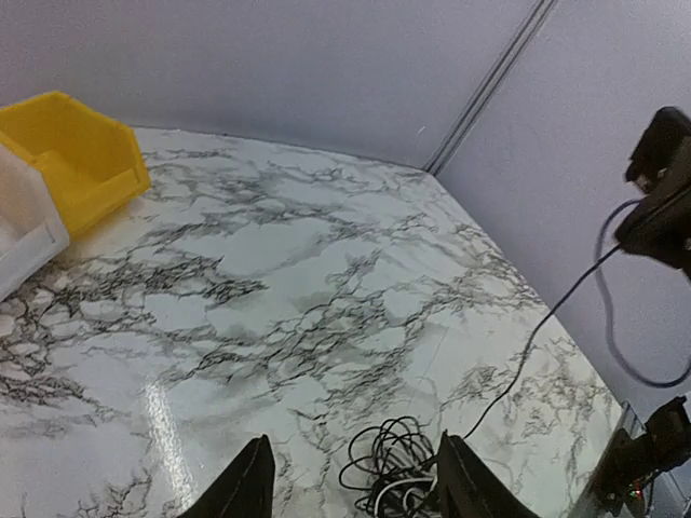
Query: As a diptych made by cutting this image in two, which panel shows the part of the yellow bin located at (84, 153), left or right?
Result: left
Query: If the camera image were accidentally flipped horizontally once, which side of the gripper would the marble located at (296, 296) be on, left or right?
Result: right
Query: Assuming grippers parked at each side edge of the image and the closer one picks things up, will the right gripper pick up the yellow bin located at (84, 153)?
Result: no
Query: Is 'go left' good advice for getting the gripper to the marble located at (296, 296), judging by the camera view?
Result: yes
